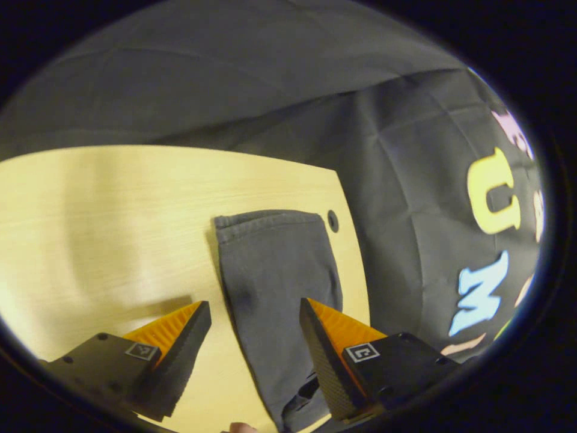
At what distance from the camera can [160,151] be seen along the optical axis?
0.181 m

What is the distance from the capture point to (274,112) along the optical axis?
91.0cm

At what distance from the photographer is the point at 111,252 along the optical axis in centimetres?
11.5

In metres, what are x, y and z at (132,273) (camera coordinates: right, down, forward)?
(-0.141, 0.060, 0.126)

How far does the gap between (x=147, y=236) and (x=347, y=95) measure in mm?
1206

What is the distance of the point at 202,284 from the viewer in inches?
7.22

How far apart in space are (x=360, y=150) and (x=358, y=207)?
12.71 inches

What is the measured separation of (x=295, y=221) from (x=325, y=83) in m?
0.888

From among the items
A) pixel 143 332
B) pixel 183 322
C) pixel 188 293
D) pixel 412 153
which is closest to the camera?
pixel 143 332

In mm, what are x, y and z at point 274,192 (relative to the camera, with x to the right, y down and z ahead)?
(-24, -49, 343)

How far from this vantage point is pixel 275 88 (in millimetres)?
699

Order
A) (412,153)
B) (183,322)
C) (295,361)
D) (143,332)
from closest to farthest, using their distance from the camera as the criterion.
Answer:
(143,332) → (183,322) → (295,361) → (412,153)

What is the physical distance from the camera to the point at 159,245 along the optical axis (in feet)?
0.518

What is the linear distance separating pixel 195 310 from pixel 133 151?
20.0cm

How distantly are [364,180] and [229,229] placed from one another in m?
0.782

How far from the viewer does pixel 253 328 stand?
0.680 feet

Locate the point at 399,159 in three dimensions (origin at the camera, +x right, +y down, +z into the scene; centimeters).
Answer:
(52.1, -29.2, 74.7)

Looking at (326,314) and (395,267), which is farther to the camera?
(395,267)

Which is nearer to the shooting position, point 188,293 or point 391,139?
point 188,293

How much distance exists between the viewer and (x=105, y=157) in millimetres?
124

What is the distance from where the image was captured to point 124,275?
0.118m

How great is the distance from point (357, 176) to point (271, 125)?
611 mm

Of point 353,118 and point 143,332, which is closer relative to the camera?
point 143,332
